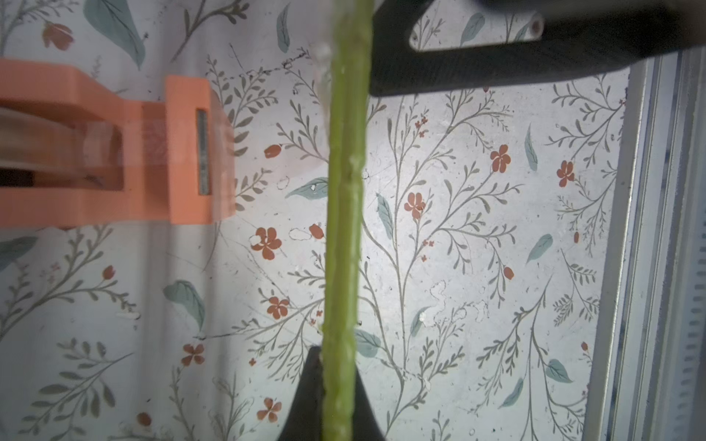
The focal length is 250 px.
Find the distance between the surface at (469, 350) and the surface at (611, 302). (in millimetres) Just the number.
141
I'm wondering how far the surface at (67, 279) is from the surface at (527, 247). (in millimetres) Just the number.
275
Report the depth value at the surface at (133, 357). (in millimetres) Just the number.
126
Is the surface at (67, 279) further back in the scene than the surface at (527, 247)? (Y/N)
N
